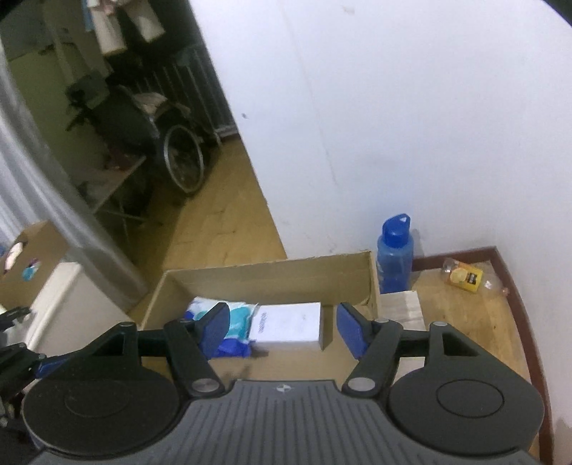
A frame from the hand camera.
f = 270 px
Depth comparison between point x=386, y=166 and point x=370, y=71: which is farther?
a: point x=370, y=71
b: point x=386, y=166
b

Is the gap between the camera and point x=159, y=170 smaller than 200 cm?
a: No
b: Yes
b

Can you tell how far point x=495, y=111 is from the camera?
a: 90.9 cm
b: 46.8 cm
b

